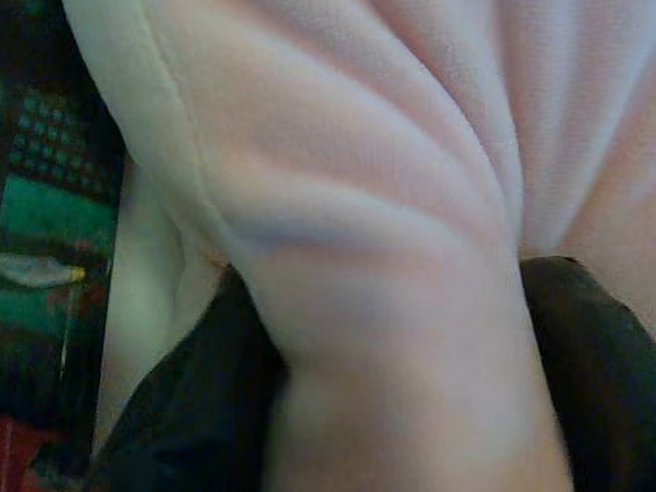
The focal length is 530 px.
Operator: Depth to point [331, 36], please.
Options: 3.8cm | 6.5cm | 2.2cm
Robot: 6.5cm
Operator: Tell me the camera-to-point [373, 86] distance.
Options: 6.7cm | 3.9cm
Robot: 6.7cm
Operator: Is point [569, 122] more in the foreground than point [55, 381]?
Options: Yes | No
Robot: Yes
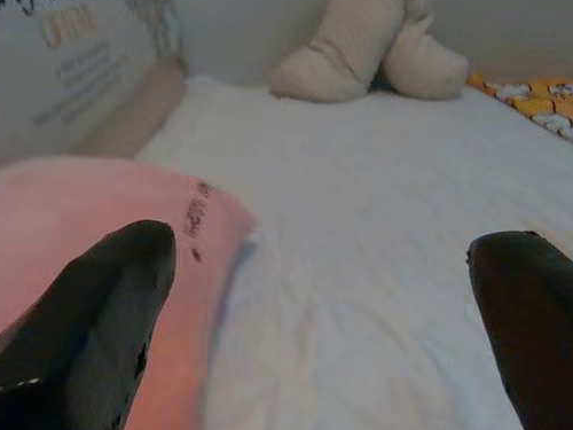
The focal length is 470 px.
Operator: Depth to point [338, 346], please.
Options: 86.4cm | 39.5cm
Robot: 39.5cm
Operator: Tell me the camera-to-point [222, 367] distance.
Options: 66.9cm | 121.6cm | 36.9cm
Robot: 36.9cm
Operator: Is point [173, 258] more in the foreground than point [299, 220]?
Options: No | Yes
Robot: Yes
